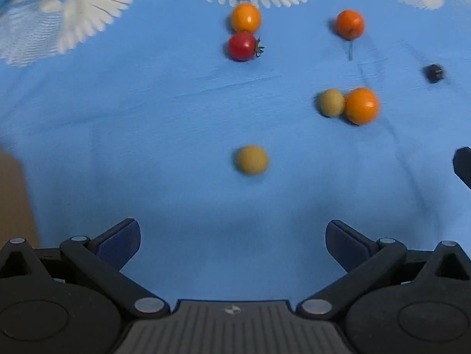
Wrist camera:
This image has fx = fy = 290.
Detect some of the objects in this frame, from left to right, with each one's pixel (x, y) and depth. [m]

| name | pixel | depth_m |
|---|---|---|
| red cherry tomato | [242, 46] | 0.285 |
| orange round fruit | [245, 17] | 0.293 |
| yellow-green round fruit | [252, 160] | 0.243 |
| yellow-green round fruit | [331, 102] | 0.273 |
| orange round fruit | [350, 25] | 0.304 |
| orange round fruit | [362, 105] | 0.264 |
| black berry | [434, 73] | 0.303 |

